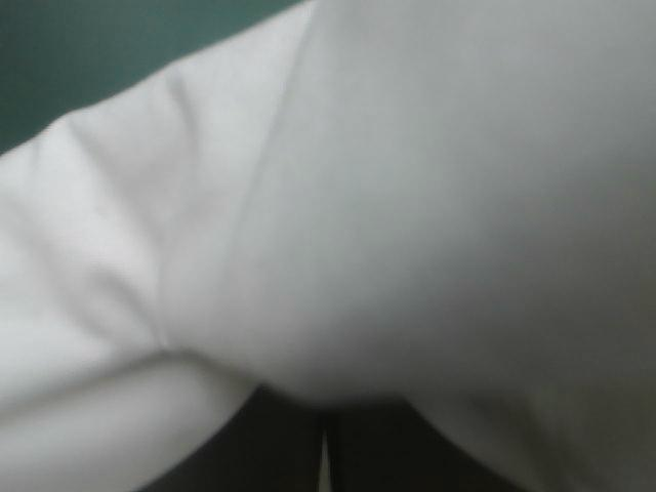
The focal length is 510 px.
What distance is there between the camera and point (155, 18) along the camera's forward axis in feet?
0.483

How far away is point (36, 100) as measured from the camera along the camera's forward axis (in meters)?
0.143

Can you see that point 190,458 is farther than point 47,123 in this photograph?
No

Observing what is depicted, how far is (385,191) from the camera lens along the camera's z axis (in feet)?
0.399

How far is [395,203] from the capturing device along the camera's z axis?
0.395 feet

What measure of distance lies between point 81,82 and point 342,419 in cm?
12.0

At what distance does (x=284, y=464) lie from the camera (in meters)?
0.063

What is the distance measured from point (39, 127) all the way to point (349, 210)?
0.091m

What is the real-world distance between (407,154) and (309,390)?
62 millimetres

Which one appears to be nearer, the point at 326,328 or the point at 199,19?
the point at 326,328

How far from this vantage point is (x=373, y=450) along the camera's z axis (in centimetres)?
6.7

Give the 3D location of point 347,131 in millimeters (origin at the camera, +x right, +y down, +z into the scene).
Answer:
(6, -22, 127)

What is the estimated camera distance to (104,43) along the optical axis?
14.6cm

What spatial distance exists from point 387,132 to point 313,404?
0.069 metres

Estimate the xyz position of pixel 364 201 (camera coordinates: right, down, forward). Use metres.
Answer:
(0.010, -0.005, 0.122)

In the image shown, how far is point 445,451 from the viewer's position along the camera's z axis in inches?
2.65

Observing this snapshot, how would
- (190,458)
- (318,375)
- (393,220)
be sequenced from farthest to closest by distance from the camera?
(393,220)
(318,375)
(190,458)

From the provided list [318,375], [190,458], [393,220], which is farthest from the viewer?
[393,220]

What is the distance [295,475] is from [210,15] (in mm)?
129

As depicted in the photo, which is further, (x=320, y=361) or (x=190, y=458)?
(x=320, y=361)

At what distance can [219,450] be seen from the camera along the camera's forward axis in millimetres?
67

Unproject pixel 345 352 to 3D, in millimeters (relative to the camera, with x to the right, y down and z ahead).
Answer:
(4, 26, 99)
